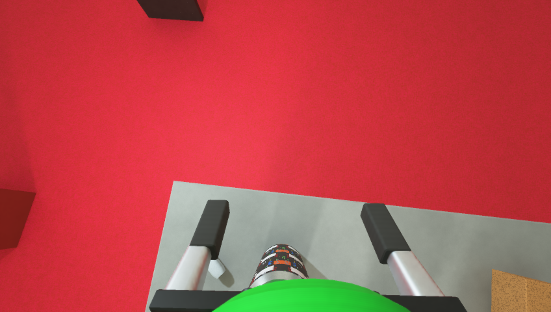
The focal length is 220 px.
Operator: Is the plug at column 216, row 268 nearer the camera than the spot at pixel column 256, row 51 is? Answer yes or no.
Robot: Yes
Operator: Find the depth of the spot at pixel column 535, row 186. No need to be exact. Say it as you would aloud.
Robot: Forty-five inches
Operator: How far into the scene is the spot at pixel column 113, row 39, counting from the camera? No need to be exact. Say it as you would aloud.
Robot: Fifty-seven inches
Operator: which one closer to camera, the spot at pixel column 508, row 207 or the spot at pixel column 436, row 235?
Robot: The spot at pixel column 436, row 235
